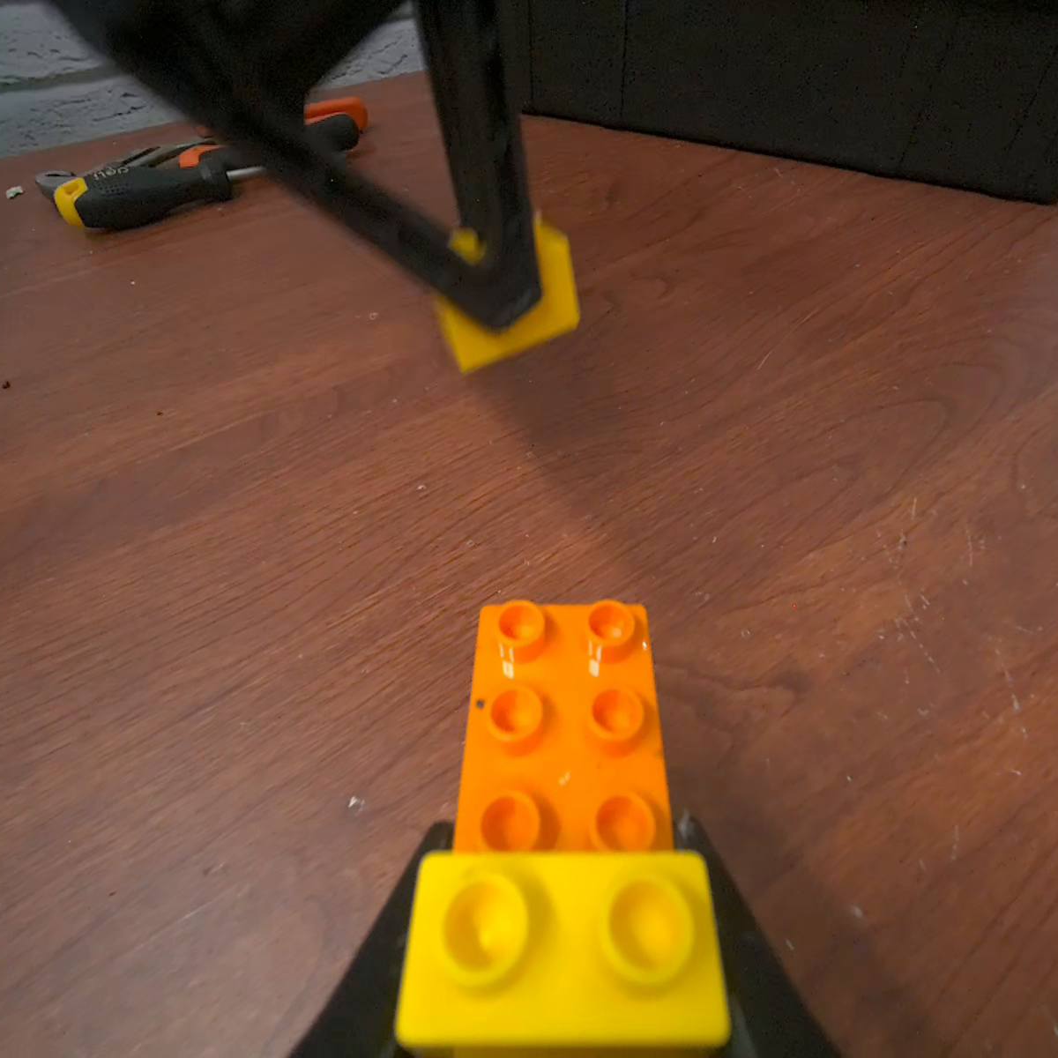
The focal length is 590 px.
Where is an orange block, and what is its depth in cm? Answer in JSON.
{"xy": [561, 780], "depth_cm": 8.6}
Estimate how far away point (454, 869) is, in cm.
6.7
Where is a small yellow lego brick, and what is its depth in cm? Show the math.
Position in the image: (561, 949)
Opposite edges: (406, 952), (717, 951)
Size in the image = sqrt((717 - 406)^2 + (952 - 951)^2) = 311 px
Actual size ≈ 3.2 cm
Distance from the camera = focal length * actual size / size in the image = 590 * 3.2 / 311 = 6.1 cm
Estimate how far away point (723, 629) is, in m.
0.173
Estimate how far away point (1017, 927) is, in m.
0.130
